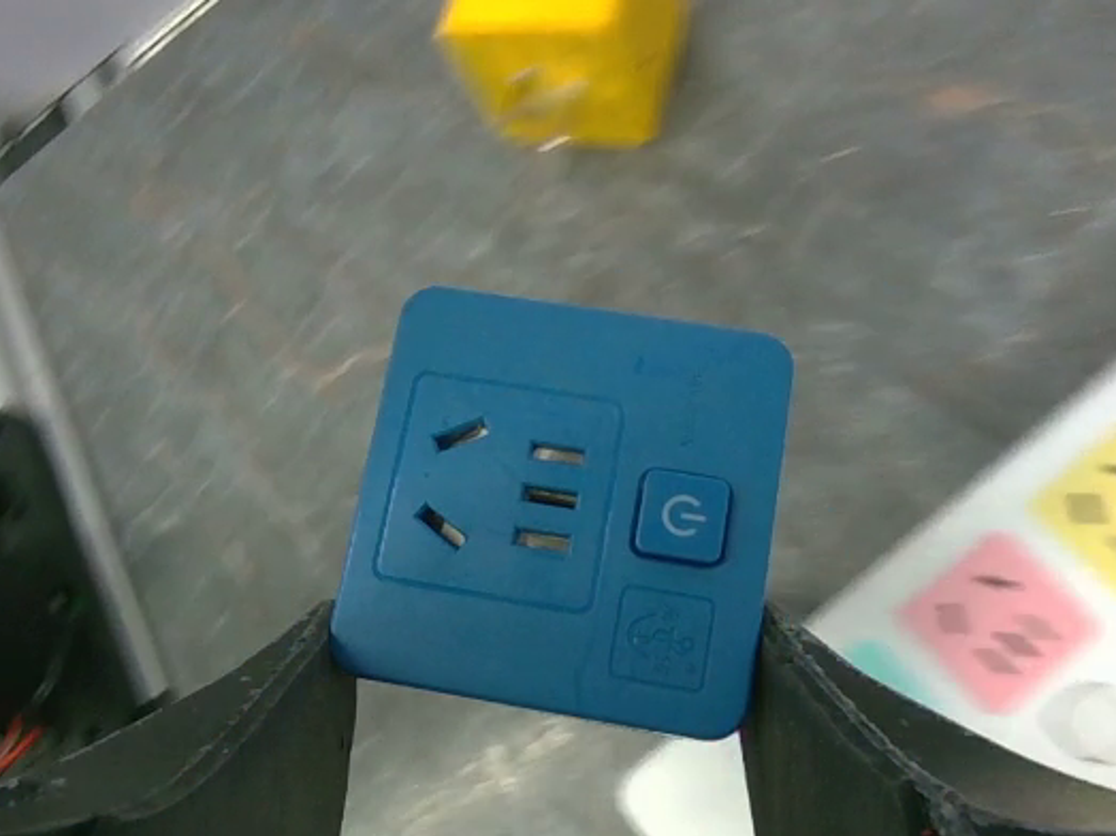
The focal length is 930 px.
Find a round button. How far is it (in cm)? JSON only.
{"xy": [1087, 715], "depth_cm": 21.3}
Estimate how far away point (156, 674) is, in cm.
33.5
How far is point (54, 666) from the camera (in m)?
0.33
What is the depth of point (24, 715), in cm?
33.0
